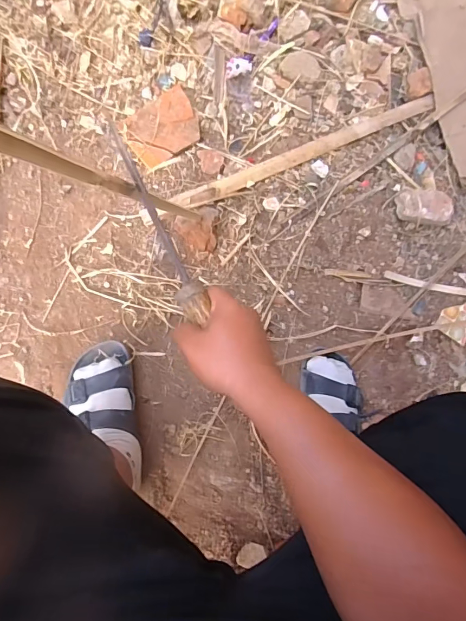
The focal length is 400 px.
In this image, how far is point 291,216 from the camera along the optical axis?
789 millimetres

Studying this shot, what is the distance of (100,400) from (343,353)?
441 mm

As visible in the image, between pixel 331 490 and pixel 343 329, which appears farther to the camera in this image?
pixel 343 329

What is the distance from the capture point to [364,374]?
0.75 m

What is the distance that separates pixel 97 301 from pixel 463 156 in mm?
772

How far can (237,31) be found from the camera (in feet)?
2.68

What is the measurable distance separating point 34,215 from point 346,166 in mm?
615

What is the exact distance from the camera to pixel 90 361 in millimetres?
688

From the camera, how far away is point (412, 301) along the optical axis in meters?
0.78

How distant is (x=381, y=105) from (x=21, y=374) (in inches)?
34.58

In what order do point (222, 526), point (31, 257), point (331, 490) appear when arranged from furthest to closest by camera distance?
point (31, 257), point (222, 526), point (331, 490)

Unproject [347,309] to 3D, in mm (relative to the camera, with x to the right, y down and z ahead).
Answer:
(221, -1, 779)

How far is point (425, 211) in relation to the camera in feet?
2.52

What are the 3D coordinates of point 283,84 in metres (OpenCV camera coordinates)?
(0.104, -0.464, 0.831)

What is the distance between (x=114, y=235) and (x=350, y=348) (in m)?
0.49

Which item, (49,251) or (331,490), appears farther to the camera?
(49,251)

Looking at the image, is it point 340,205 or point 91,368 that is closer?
point 91,368

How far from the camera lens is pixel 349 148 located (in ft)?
2.70

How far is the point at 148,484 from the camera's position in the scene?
68.2 cm

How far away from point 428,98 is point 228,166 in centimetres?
43.7

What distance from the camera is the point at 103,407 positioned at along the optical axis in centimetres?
63.6

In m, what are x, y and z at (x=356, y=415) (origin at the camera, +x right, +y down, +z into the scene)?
(0.204, 0.173, 0.660)

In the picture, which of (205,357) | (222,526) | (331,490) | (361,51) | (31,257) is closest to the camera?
(331,490)
